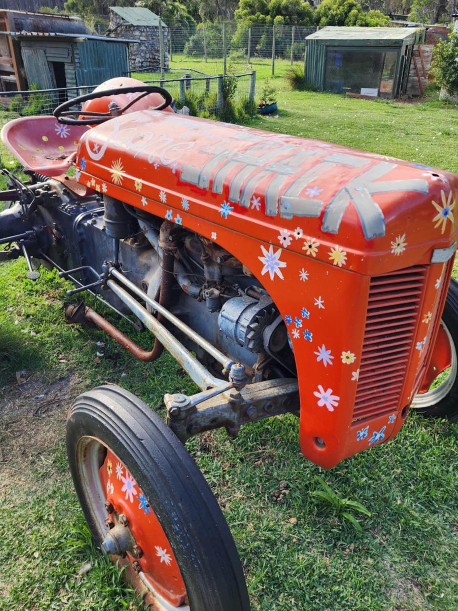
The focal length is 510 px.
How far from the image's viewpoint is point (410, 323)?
5.14ft

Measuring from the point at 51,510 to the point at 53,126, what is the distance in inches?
104

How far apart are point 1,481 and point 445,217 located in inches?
81.7

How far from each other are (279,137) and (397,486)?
1.57 metres

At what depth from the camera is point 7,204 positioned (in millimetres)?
3971

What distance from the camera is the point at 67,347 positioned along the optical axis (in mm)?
3155

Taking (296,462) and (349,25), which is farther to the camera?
(349,25)

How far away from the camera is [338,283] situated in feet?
4.49

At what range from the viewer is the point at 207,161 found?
1.74m

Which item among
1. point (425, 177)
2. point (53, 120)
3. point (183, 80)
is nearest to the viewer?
point (425, 177)

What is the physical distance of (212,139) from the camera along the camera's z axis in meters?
1.91

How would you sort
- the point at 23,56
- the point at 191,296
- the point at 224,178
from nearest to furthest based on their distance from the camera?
the point at 224,178 → the point at 191,296 → the point at 23,56

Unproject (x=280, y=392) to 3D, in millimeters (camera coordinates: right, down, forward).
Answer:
(171, 290, 1727)

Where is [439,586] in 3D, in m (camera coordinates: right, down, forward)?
(0.76, 1.02, 1.90)

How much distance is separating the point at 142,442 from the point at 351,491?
1176 mm

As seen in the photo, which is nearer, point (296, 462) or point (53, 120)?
point (296, 462)

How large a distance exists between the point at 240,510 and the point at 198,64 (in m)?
21.1

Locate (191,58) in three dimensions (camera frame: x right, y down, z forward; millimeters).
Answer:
(-1599, -10666, 21841)

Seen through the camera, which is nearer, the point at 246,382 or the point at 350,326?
the point at 350,326

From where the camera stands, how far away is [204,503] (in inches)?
55.2

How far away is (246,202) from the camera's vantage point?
156cm

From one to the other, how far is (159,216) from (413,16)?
40.2 metres

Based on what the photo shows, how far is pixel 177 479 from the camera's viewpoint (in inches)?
55.5
